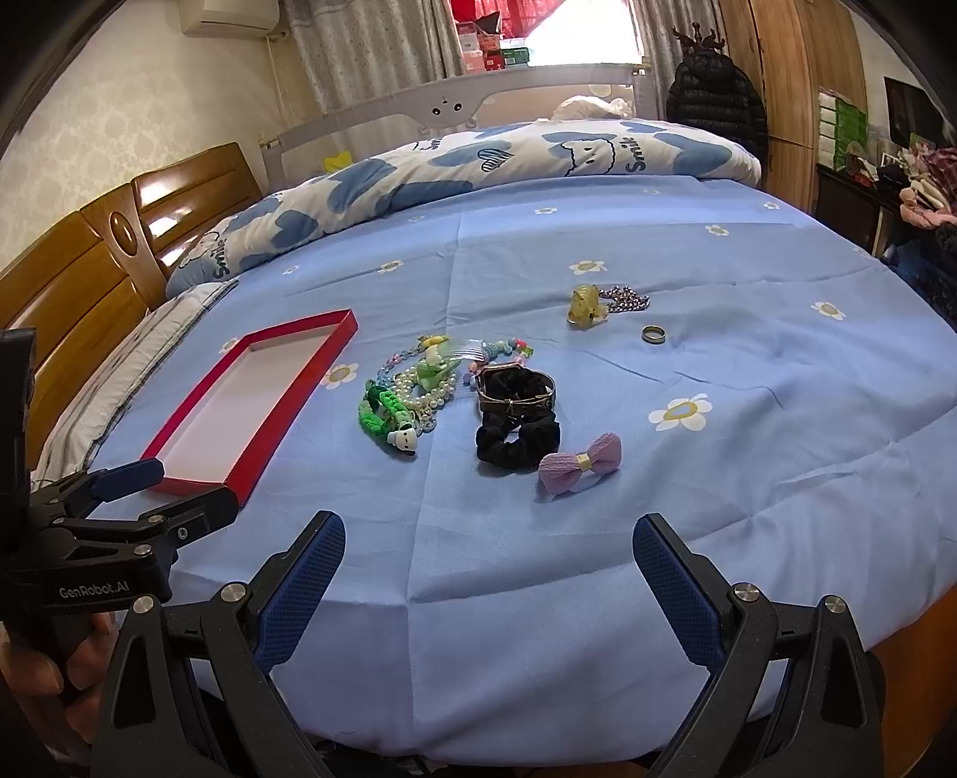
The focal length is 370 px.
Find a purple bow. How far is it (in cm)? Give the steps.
Pixel: (560, 471)
Edges: (540, 479), (621, 449)
Apparent size = sqrt((621 - 540)^2 + (479 - 449)^2) = 86 px
Real size: about 4.9 cm
Distance = focal length * real size / apparent size = 370 * 4.9 / 86 = 21.1 cm
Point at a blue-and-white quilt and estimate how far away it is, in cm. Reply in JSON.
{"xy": [433, 169], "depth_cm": 82.3}
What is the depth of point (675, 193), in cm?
69.5
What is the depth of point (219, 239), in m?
0.844
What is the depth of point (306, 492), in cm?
24.8
